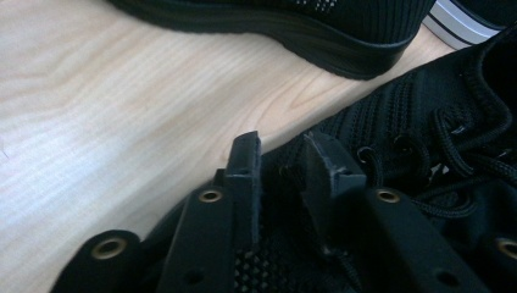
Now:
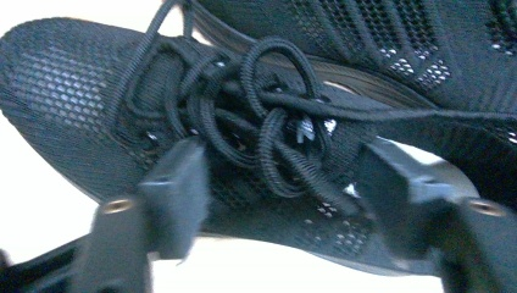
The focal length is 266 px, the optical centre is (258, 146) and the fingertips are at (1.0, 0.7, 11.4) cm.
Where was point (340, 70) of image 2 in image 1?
[258, 15]
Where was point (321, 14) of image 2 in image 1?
out of view
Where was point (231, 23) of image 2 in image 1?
out of view
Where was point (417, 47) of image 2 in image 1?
out of view
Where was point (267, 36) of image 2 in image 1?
out of view
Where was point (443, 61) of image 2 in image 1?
out of view
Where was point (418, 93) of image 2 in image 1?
[321, 21]
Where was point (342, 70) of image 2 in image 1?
[258, 15]
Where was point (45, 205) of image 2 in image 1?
out of view
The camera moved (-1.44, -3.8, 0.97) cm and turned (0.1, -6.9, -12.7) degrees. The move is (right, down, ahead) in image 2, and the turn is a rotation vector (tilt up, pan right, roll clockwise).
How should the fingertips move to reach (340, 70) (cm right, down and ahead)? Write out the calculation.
Match in image 1: (258, 15)
Lens distortion: small
Corrected for the turn = (258, 15) rotated by (-0.1, 6.9, 12.7) degrees = (319, 21)
Parallax in y = 21 − 70 = -49 px
Pixels from centre = 21 − 146 = -125 px
Depth = (focal length × move down − pixels from centre × move ahead) ÷ parallax = (266 × (-3.8) − (-125) × 0.97) ÷ (-49) = (-1010.8 − (-121.25)) ÷ (-49) = -889.55 ÷ (-49) = 18.2 cm
Right of the camera = (x − centre x) × depth ÷ focal length = (340 − 258) × 18.2 ÷ 266 = 5.6 cm
Down from the camera = (y − centre y) × depth ÷ focal length = (70 − 146) × 18.2 ÷ 266 = -5.2 cm
Offset = (right, down, depth) − fingertips = (5.6, -5.2, 18.2) − (1.0, 0.7, 11.4) = (4.6, -5.9, 6.8) cm
Between the fingers? no
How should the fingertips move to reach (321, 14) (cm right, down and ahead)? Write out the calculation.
Match in image 1: out of view, so can't triangulate
Estimated depth ≈ 14.5 cm
Right of the camera = (x − centre x) × depth ÷ focal length = (321 − 258) × 14.5 ÷ 266 = 3.4 cm
Down from the camera = (y − centre y) × depth ÷ focal length = (14 − 146) × 14.5 ÷ 266 = -7.2 cm
Offset = (right, down, depth) − fingertips = (3.4, -7.2, 14.5) − (1.0, 0.7, 11.4) = (2.4, -7.9, 3.1) cm
Between the fingers? no
